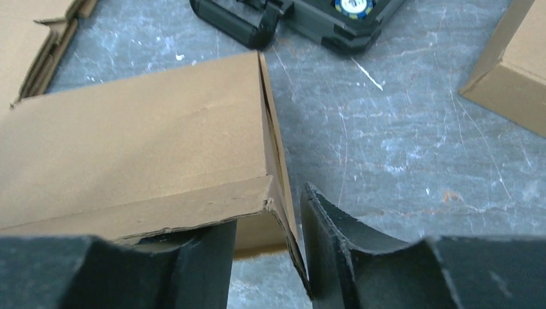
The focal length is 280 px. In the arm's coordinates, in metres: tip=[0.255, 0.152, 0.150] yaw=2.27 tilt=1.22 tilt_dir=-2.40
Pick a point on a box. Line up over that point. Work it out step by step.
Box: at (505, 86)
Spot straight below the gripper: (283, 217)
Gap right in the image ≈ 0.214 m
Gap up in the image ≈ 0.115 m
Image right, in the arm's axes = (cos(yaw), sin(yaw)) = (cos(2.27), sin(2.27)) = (-0.644, 0.765)
Image up, in the arm's axes = (-sin(yaw), cos(yaw)) = (-0.765, -0.644)
Move = gap right * image right + gap up * image up = 0.214 * (-0.644, 0.765) + 0.115 * (-0.765, -0.644) = (-0.226, 0.090) m
Target = tip + move = (0.255, 0.152) + (-0.226, 0.090) = (0.029, 0.242) m
Length of the move = sqrt((-0.226)^2 + 0.090^2) = 0.243 m
Already lined up (within 0.02 m)? 0.243 >= 0.02, so no
